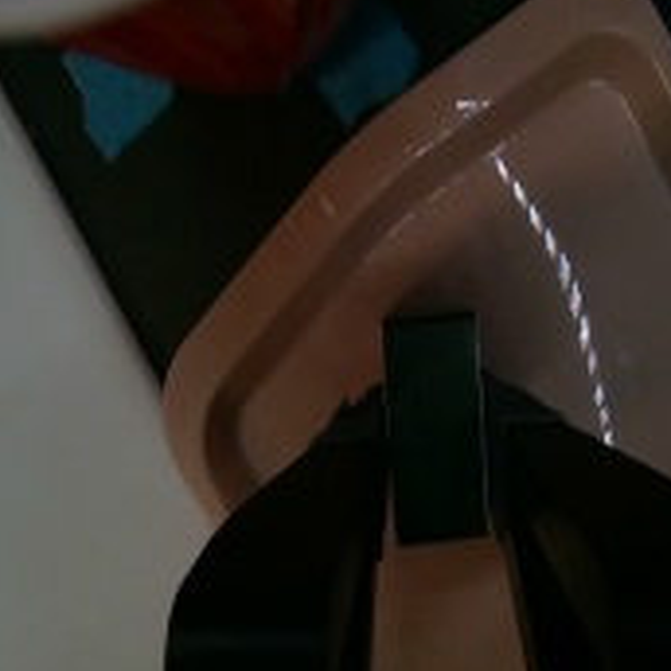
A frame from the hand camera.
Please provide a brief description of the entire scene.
A dark gripper holds a dark rectangular block above a shallow, pinkish-brown tray with rounded corners. A dashed streak of bright reflections runs across the tray. Pieces of blue material and part of a red object are visible near the upper left, with a pale area along the left side.

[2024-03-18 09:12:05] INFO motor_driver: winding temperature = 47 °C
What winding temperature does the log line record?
The log line records a winding temperature of 47 °C.

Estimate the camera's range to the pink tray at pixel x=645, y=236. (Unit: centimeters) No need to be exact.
14 cm

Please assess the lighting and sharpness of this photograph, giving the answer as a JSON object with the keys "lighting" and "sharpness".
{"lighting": "dim", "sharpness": "somewhat soft"}

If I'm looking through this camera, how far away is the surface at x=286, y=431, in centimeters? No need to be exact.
15 cm

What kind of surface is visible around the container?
The surroundings consist of a very dark surface beside a pale, whitish area.

